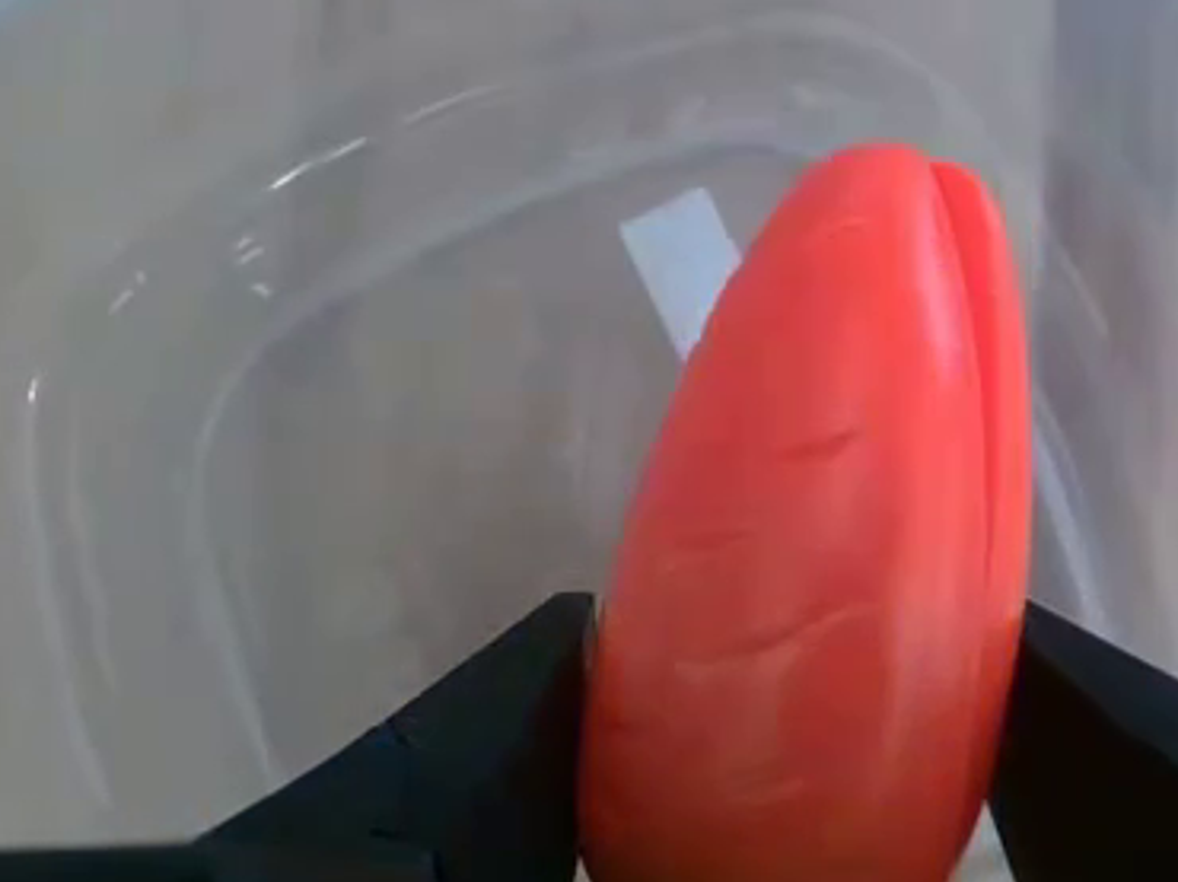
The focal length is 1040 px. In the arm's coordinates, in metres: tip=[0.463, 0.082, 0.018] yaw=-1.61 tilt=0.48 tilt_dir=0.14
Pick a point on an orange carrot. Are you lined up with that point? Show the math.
Orange carrot: pixel (819, 549)
Spot straight below the gripper: (790, 636)
Error right in the image ≈ 0.003 m
Error up in the image ≈ 0.008 m
Image right, in the arm's axes = (cos(yaw), sin(yaw)) = (cos(-1.61), sin(-1.61)) = (-0.039, -0.999)
Image up, in the arm's axes = (-sin(yaw), cos(yaw)) = (0.999, -0.039)
Move = error right · image right + error up · image up = 0.003 · (-0.039, -0.999) + 0.008 · (0.999, -0.039) = (0.008, -0.003) m
Target = tip + move = (0.463, 0.082) + (0.008, -0.003) = (0.471, 0.079) m
Length of the move = √(0.008² + (-0.003)²) = 0.009 m
Lined up (within 0.02 m)? 0.009 < 0.02, so yes
